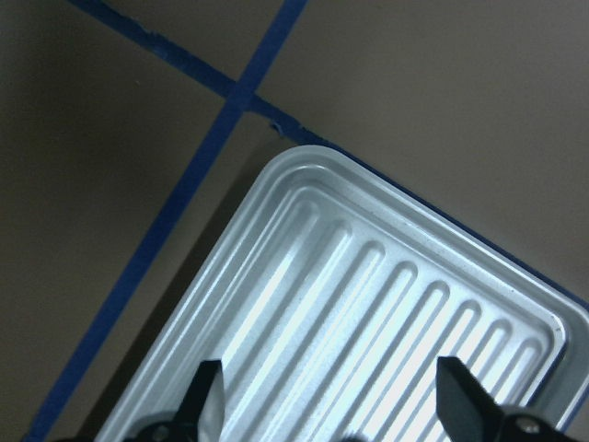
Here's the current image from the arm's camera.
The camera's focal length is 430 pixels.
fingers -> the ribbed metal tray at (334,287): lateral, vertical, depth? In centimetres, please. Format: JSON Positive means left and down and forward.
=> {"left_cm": -0.7, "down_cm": -1.7, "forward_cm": 5.9}
